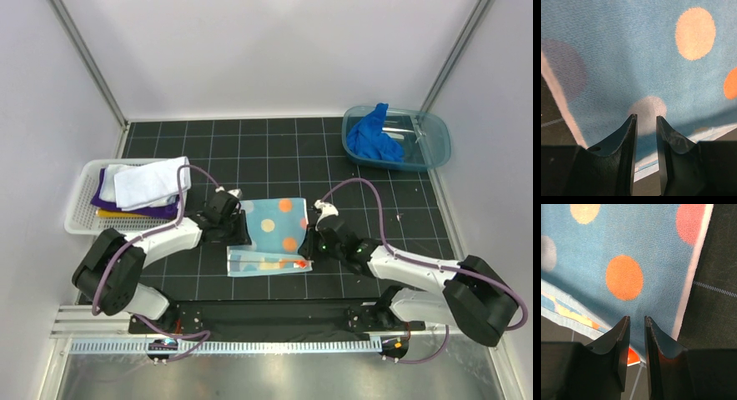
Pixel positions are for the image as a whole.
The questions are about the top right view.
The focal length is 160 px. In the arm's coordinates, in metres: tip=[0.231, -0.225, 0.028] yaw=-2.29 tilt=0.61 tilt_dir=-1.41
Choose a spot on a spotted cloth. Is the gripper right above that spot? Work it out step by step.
Spotted cloth: at (641, 61)
Spot straight below the gripper: (642, 113)
Gap right in the image ≈ -0.001 m
Gap up in the image ≈ 0.051 m
Image right, in the arm's axes = (cos(yaw), sin(yaw)) = (cos(-2.29), sin(-2.29)) = (-0.659, -0.752)
Image up, in the arm's axes = (-sin(yaw), cos(yaw)) = (0.752, -0.659)
Move = gap right × image right + gap up × image up = -0.001 × (-0.659, -0.752) + 0.051 × (0.752, -0.659) = (0.039, -0.033) m
Goal = tip + move = (0.231, -0.225) + (0.039, -0.033) = (0.270, -0.258) m
Length of the move = √(0.039² + (-0.033)²) = 0.051 m
Lined up (within 0.02 m)? 0.051 ≥ 0.02, so no
